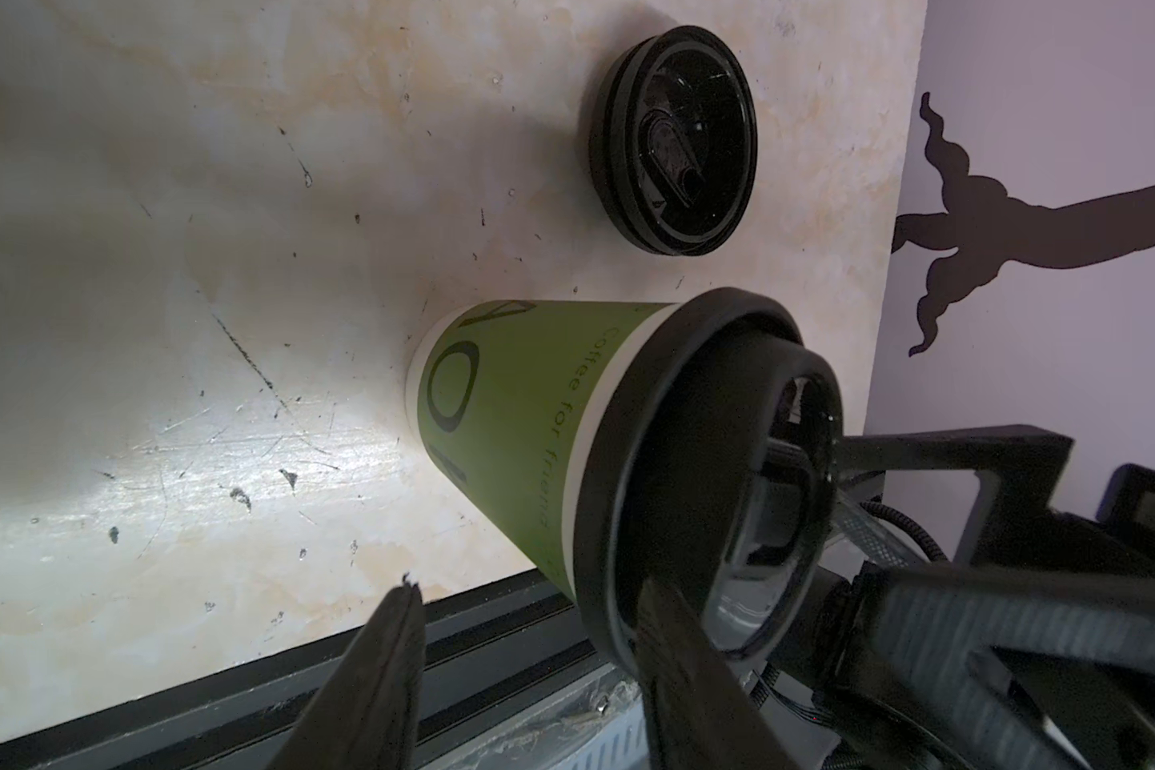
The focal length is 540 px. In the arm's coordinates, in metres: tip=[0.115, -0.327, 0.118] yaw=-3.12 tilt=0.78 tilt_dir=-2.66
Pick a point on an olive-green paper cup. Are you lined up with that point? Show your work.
Olive-green paper cup: pixel (497, 422)
Going straight down, the gripper lands at: (304, 443)
Gap right in the picture ≈ 0.028 m
Gap up in the picture ≈ 0.017 m
Picture right, in the arm's axes = (cos(yaw), sin(yaw)) = (cos(-3.12), sin(-3.12)) = (-1.000, -0.022)
Picture up, in the arm's axes = (-sin(yaw), cos(yaw)) = (0.022, -1.000)
Move = gap right × picture right + gap up × picture up = 0.028 × (-1.000, -0.022) + 0.017 × (0.022, -1.000) = (-0.028, -0.018) m
Target = tip + move = (0.115, -0.327) + (-0.028, -0.018) = (0.087, -0.345) m
Distance to move = √((-0.028)² + (-0.018)²) = 0.033 m
Lined up (within 0.02 m)? 0.033 ≥ 0.02, so no
